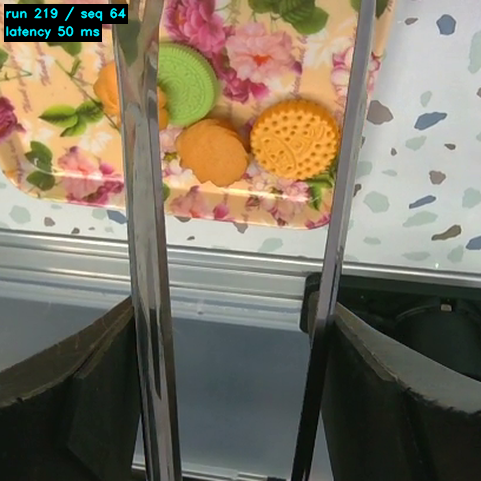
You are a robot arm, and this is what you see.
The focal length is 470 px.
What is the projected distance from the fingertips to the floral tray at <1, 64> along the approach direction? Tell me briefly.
0.156 m.
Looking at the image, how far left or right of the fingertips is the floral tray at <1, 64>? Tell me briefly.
0.126 m to the left, roughly.
